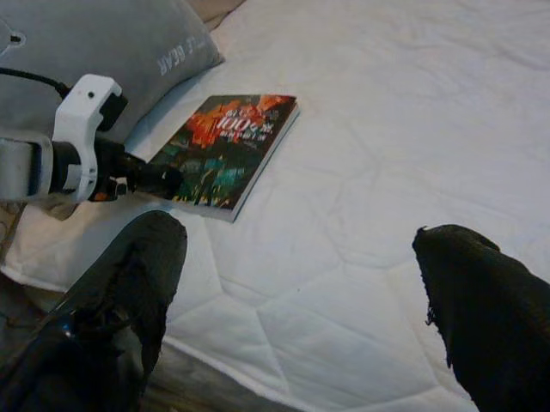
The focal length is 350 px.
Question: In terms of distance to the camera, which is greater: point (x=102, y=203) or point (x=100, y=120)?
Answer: In terms of distance to the camera, between point (x=102, y=203) and point (x=100, y=120) the larger belongs to point (x=102, y=203).

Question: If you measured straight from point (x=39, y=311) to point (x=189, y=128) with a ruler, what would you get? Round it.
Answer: The distance separating point (x=39, y=311) and point (x=189, y=128) is roughly 31 cm.

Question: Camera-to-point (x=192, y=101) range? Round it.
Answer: The range from the camera to point (x=192, y=101) is 55 cm.

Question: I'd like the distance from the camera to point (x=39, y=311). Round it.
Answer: Seen from the camera, point (x=39, y=311) lies at a depth of 45 cm.

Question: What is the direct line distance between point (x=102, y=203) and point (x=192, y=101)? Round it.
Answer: The vector from point (x=102, y=203) to point (x=192, y=101) has a length of 22 cm.

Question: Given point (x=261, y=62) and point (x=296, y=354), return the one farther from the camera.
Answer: Comparing point (x=296, y=354) and point (x=261, y=62), the more distant object is point (x=261, y=62).

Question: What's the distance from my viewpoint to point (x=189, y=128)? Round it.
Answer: The distance between the lens and point (x=189, y=128) is 48 cm.

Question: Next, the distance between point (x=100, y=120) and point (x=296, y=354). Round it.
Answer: The vector from point (x=100, y=120) to point (x=296, y=354) has a length of 28 cm.

